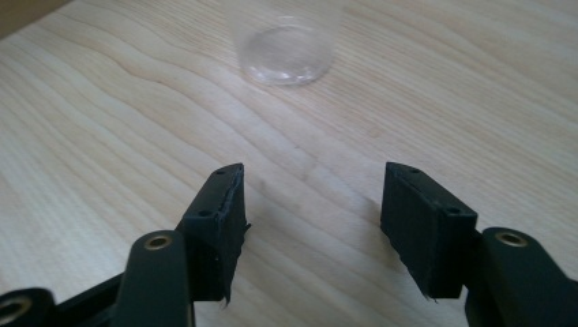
**Question:** How much distance separates the camera from the point at x=34, y=74? Use metres. Round it.
**Answer:** 0.15

**Question:** Range to the point at x=171, y=149? Use metres. Round it.
**Answer:** 0.13

**Question:** Is the point at x=449, y=220 nearer to the point the photo was taken from than the point at x=528, y=211? Write 1 for yes and 0 for no.
**Answer:** 1

**Question:** Of the point at x=17, y=60 and the point at x=340, y=224, which lies nearer to the camera?
**Answer:** point at x=340, y=224

**Question:** What's the range from the camera to the point at x=442, y=271? Use metres. Round it.
**Answer:** 0.07

